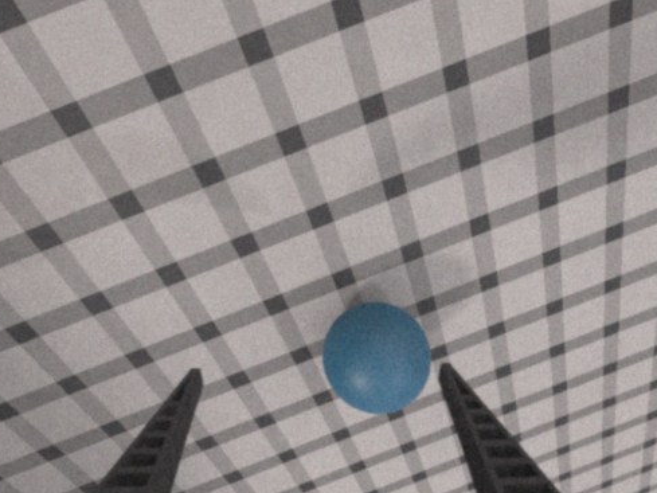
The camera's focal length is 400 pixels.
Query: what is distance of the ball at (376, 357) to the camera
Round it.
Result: 21 centimetres
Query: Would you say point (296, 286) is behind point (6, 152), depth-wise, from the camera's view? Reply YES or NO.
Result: YES
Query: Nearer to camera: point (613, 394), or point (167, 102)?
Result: point (167, 102)
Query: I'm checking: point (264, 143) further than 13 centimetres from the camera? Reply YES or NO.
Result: YES
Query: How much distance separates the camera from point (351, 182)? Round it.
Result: 23 centimetres
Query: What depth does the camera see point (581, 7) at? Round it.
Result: 21 centimetres
